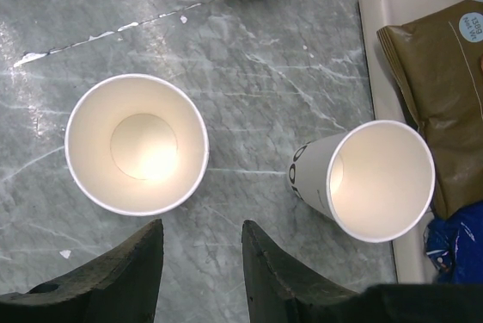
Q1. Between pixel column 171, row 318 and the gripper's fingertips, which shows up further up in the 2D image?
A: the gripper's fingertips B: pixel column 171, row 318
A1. A

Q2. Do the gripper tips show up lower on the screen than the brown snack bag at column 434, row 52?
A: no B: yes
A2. B

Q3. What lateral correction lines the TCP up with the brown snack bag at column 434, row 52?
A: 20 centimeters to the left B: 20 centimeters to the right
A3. B

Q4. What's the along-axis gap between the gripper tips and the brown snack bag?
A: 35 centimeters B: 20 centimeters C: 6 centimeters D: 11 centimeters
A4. B

